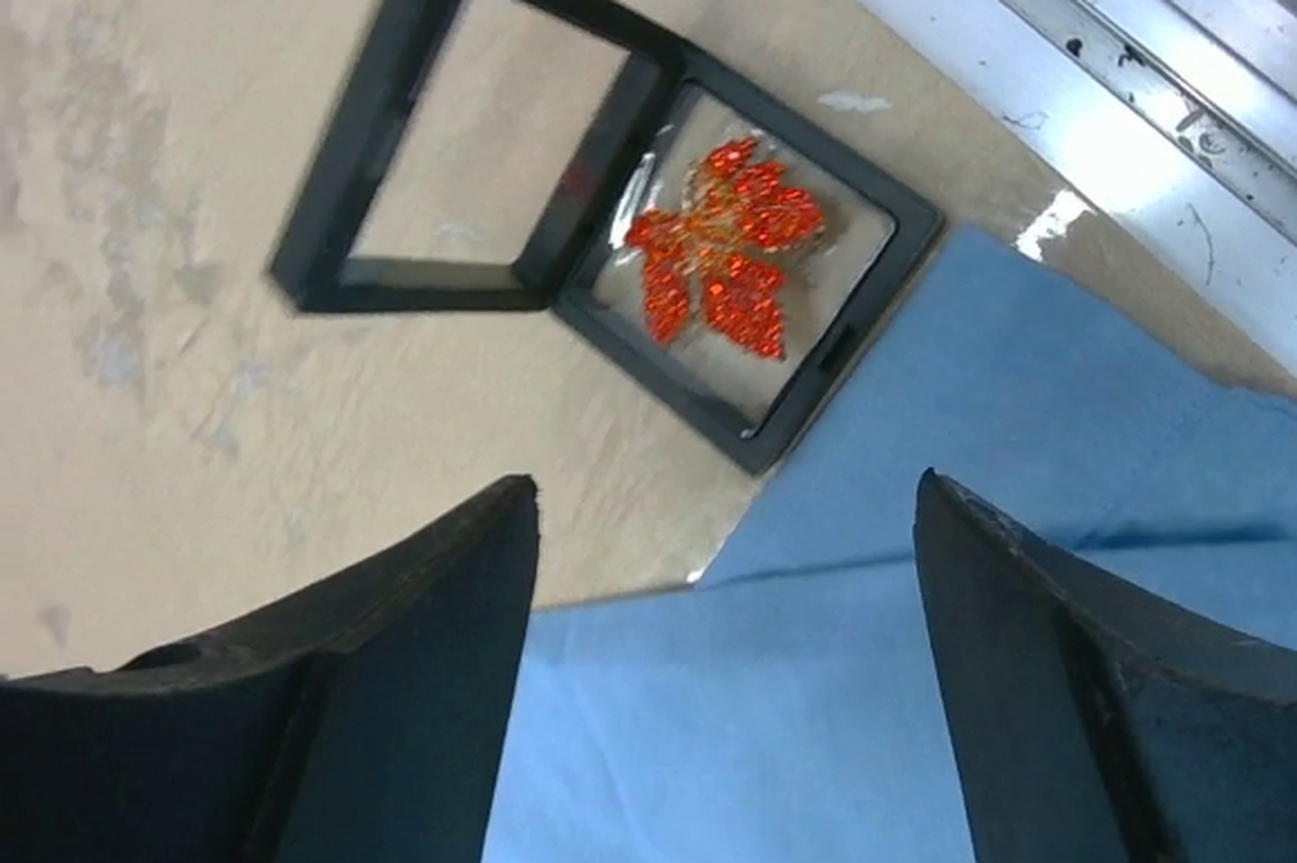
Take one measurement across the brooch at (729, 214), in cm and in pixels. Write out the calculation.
True span ≈ 3.8 cm
Edge pixels: (699, 312), (753, 139)
Span in pixels = √((753 - 699)² + (312 - 139)²) = 181 px
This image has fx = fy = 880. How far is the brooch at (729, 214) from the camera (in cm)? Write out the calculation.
Distance from the camera = focal length × true span / span in pixels = 880 × 3.8 / 181 = 18.5 cm
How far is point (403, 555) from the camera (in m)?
0.10
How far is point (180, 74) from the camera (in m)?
0.26
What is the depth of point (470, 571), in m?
0.11
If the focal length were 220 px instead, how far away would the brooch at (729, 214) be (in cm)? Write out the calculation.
Distance from the camera = focal length × true span / span in pixels = 220 × 3.8 / 181 = 4.6 cm
